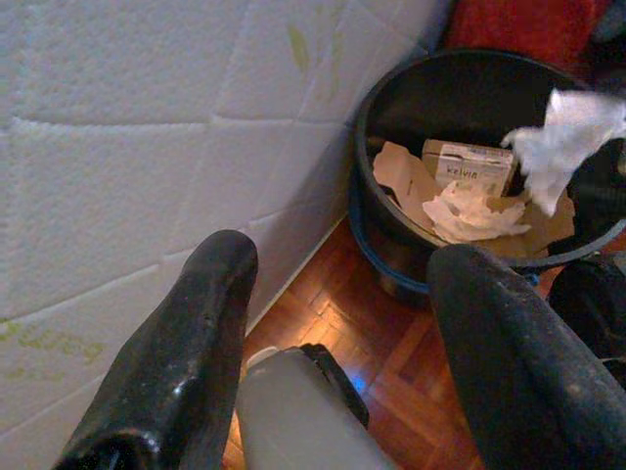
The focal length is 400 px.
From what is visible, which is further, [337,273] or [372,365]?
[337,273]

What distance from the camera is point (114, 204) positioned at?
0.211 meters

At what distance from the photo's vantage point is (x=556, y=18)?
1.449 feet

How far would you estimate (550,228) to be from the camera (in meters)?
0.493

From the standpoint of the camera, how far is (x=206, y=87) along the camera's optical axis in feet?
0.717

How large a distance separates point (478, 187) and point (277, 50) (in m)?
0.433

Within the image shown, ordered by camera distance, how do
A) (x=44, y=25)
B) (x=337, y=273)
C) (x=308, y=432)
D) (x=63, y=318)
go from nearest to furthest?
(x=44, y=25)
(x=308, y=432)
(x=63, y=318)
(x=337, y=273)

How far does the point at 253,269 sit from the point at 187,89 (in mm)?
149

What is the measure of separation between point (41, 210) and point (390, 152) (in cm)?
44.9

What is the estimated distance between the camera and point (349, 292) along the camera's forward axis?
0.682 meters

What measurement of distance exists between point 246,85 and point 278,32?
3.8 centimetres

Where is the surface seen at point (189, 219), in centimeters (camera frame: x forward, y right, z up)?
(28.1, -9.0, 1.1)

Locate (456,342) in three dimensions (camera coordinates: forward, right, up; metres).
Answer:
(0.087, 0.030, -0.023)

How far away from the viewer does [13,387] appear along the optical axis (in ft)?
0.763

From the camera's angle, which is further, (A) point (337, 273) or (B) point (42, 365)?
(A) point (337, 273)

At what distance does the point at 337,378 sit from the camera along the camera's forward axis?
0.956ft

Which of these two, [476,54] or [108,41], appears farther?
[476,54]

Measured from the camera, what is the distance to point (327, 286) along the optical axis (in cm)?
69.0

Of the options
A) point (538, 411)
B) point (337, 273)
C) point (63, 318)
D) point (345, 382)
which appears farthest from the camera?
point (337, 273)

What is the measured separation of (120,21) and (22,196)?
0.268 ft

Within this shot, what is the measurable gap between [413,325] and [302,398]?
0.470m

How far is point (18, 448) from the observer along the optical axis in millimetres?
277

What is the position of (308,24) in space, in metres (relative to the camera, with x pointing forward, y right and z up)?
(0.270, -0.006, 0.143)
